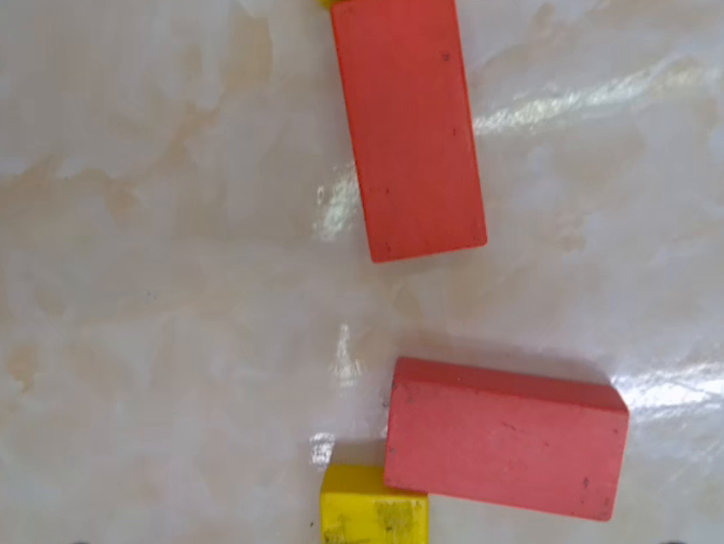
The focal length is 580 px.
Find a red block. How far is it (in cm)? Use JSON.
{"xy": [513, 439], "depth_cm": 15.1}
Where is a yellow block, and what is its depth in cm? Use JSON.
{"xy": [376, 522], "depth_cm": 15.8}
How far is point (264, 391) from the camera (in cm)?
17.1
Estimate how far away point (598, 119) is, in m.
0.152
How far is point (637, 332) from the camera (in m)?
0.159
